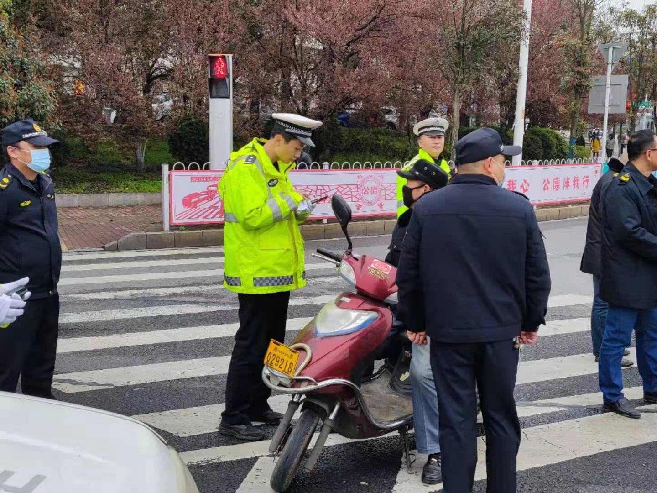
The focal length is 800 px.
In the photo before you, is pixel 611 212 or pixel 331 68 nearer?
pixel 611 212

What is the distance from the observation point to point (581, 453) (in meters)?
4.57

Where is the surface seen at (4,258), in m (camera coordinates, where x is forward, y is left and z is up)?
(4.11, 1.68, -0.06)

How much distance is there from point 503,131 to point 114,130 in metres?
16.1

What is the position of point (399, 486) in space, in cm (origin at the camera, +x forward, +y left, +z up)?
(409, -36, -122)

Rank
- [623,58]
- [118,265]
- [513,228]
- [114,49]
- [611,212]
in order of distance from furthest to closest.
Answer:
[623,58], [114,49], [118,265], [611,212], [513,228]

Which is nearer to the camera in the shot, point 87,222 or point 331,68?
point 87,222

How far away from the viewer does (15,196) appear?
4084mm

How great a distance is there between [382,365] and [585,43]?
22969mm

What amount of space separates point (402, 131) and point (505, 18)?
20.8 ft

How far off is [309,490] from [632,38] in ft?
102

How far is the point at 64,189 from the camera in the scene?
1652 centimetres

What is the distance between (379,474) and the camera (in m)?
4.24

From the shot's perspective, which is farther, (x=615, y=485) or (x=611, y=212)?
(x=611, y=212)

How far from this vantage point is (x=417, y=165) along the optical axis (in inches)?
172

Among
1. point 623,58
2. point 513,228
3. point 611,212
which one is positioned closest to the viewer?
point 513,228

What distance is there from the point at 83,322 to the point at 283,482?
420cm

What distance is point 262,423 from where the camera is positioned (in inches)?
192

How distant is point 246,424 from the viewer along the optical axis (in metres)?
4.74

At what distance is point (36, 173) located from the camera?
427cm

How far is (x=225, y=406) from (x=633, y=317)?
2669 millimetres

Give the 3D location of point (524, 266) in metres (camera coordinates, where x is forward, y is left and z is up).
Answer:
(3.52, -0.86, -0.09)

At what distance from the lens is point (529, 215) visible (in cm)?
352
